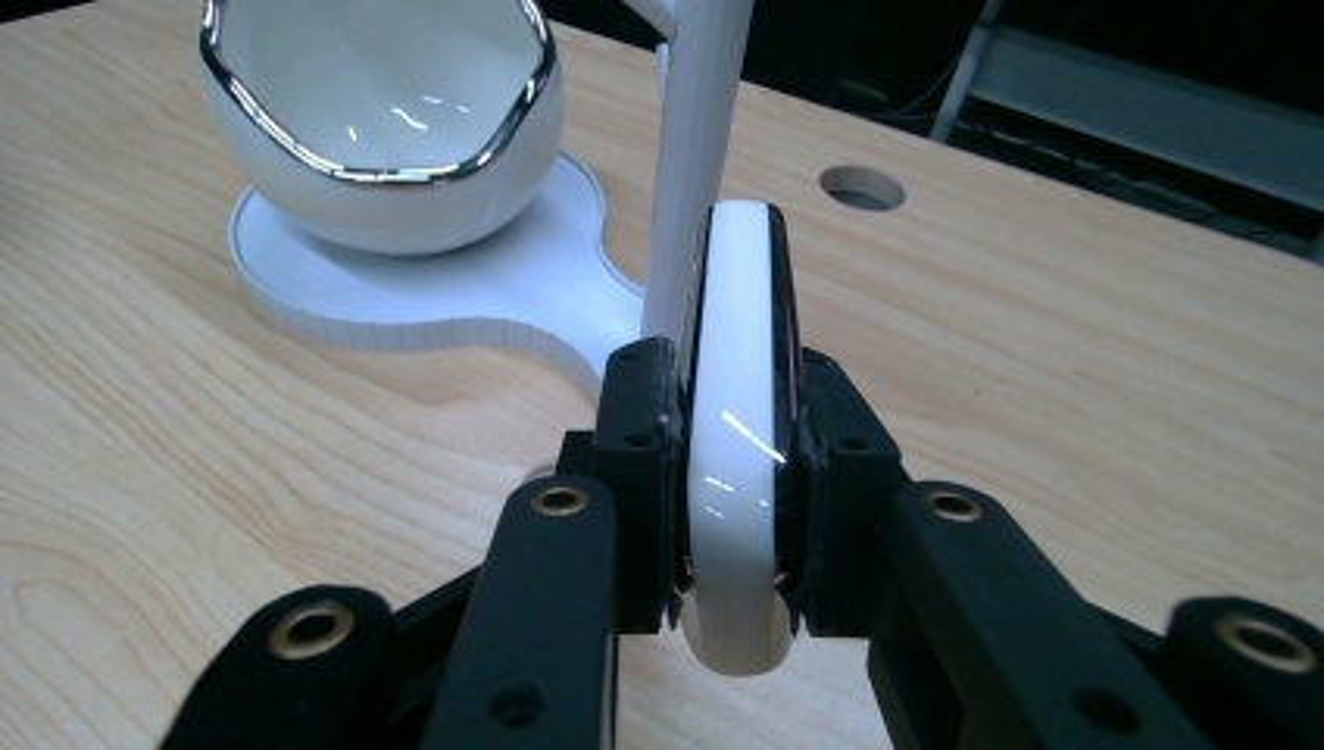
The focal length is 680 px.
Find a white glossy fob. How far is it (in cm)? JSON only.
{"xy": [741, 342], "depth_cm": 9.1}
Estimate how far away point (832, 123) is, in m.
0.439
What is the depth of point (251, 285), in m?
0.274
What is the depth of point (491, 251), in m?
0.298
